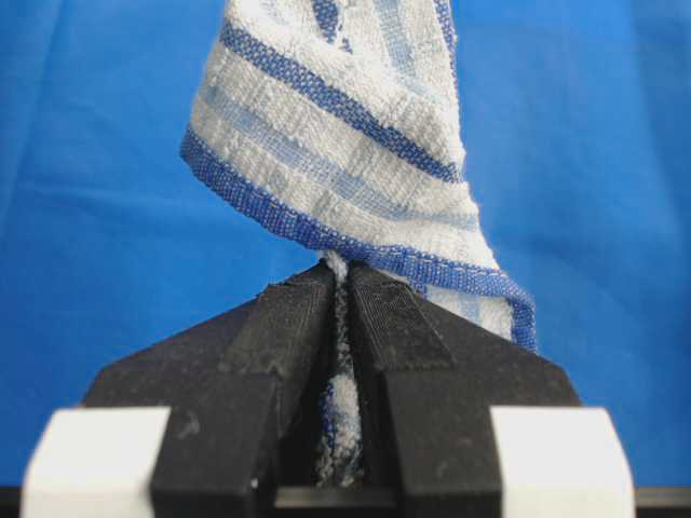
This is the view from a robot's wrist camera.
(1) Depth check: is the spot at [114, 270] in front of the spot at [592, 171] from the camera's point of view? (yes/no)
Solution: yes
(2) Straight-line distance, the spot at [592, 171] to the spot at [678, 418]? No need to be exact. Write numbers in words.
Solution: seven inches
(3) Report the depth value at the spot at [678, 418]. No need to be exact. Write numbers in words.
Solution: eighteen inches
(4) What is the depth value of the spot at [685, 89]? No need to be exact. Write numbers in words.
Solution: twenty-two inches
